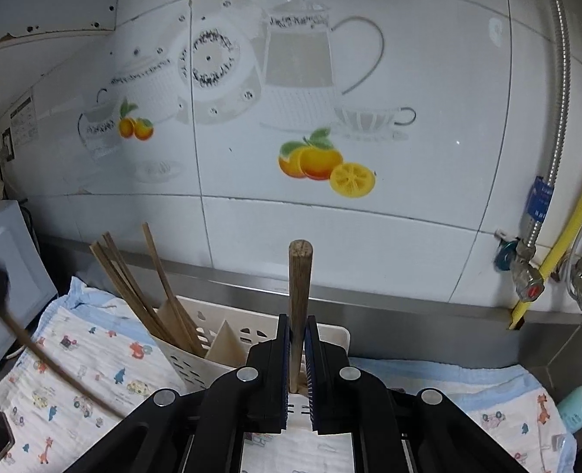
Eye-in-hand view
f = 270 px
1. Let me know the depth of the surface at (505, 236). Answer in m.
0.236 meters
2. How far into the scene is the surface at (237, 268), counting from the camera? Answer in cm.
35.8 centimeters
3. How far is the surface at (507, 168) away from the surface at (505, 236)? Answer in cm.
8.1 centimeters
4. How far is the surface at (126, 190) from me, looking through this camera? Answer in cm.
33.6 centimeters
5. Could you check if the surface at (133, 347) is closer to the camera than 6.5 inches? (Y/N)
N
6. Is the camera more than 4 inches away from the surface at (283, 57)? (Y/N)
Y
